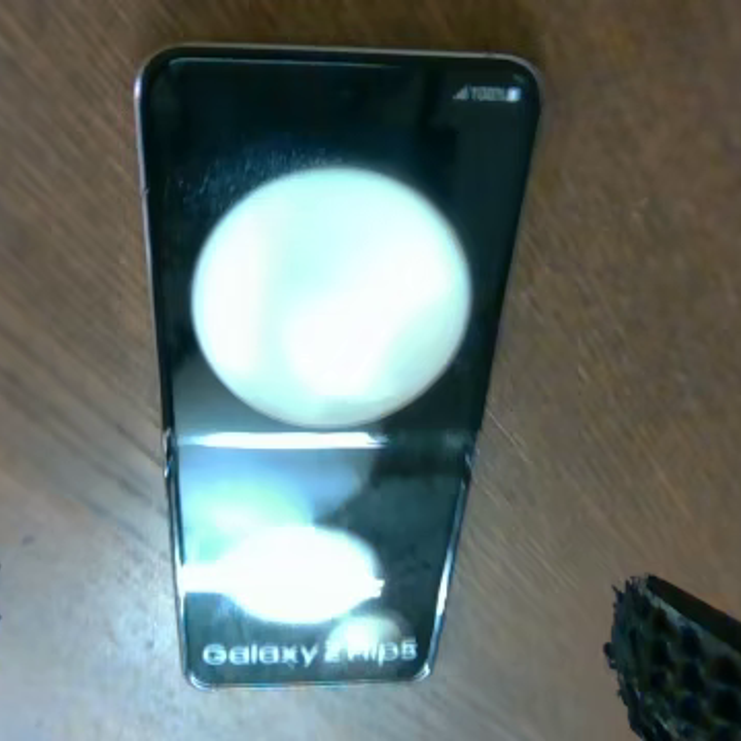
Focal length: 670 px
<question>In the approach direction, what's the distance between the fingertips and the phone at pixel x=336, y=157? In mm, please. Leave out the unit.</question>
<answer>58</answer>
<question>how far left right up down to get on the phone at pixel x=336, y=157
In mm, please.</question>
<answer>4 to the right, 53 up</answer>
